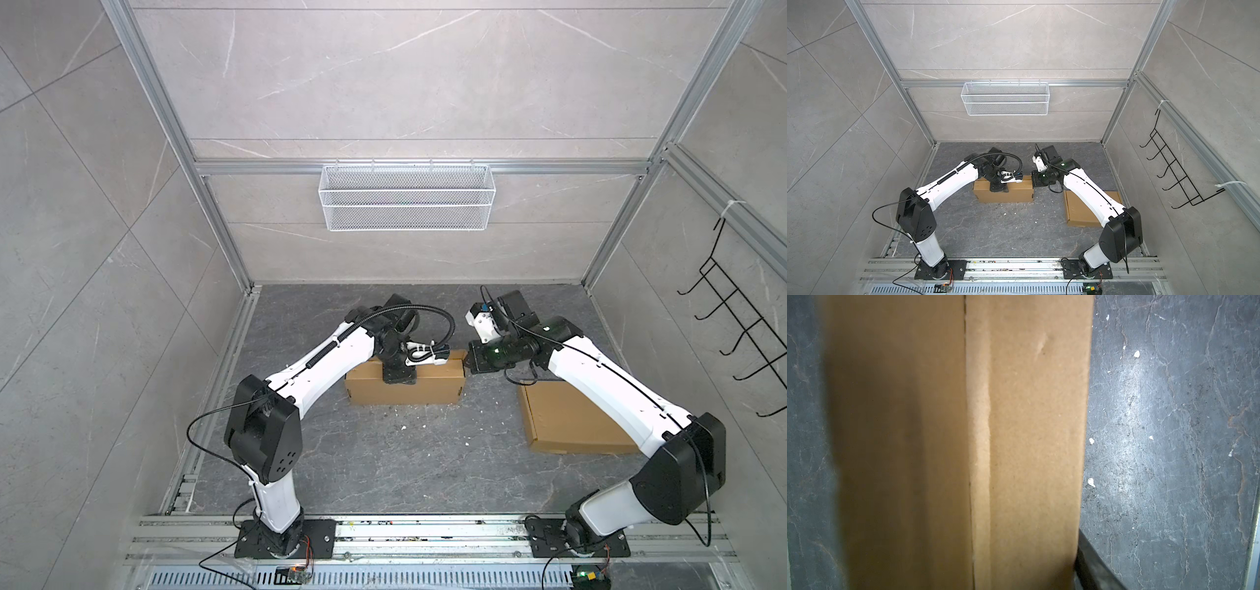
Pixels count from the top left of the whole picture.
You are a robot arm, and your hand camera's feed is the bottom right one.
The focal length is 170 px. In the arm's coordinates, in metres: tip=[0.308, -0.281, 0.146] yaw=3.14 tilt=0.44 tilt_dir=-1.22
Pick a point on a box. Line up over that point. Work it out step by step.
Box: pixel (1018, 448)
Where the gripper would land: (1037, 468)
Offset right in the picture ~ 0.003 m
Offset up in the picture ~ 0.047 m
Picture right, in the arm's axes = (cos(yaw), sin(yaw)) = (cos(3.14), sin(3.14)) = (-1.000, 0.002)
Picture up, in the arm's axes = (-sin(yaw), cos(yaw)) = (-0.002, -1.000)
Move = offset right * picture right + offset up * picture up = 0.003 * (-1.000, 0.002) + 0.047 * (-0.002, -1.000) = (-0.003, -0.047) m
Target = tip + move = (0.308, -0.281) + (-0.003, -0.047) = (0.305, -0.328) m
Distance to move = sqrt((-0.003)**2 + (-0.047)**2) = 0.047 m
Lined up already (within 0.02 m)? 0.047 >= 0.02, so no
